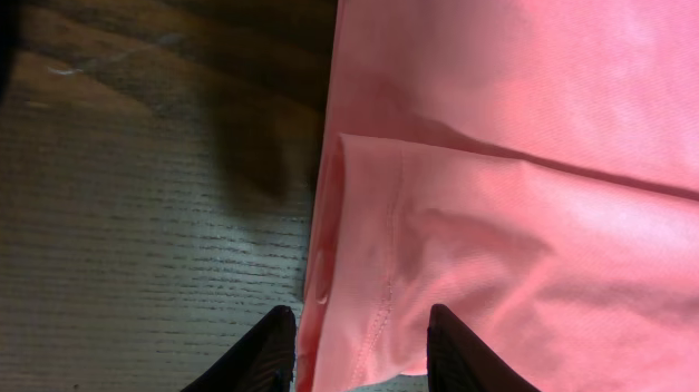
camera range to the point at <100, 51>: 0.105 metres
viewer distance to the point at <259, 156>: 0.119 metres
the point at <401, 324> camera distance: 0.139 metres
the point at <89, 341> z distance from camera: 0.131 metres
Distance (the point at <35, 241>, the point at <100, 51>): 0.066 metres
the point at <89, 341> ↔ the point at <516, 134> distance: 0.171 metres
